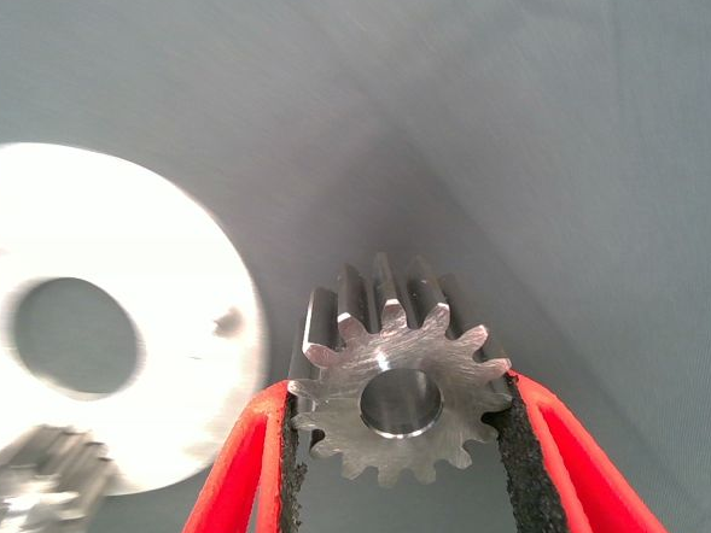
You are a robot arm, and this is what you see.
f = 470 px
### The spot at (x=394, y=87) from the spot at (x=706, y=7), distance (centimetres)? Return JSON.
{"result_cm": 10}

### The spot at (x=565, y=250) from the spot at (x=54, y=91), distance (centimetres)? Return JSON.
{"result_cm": 18}

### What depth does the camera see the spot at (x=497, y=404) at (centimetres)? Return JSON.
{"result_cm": 8}

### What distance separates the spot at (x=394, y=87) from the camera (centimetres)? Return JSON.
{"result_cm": 15}

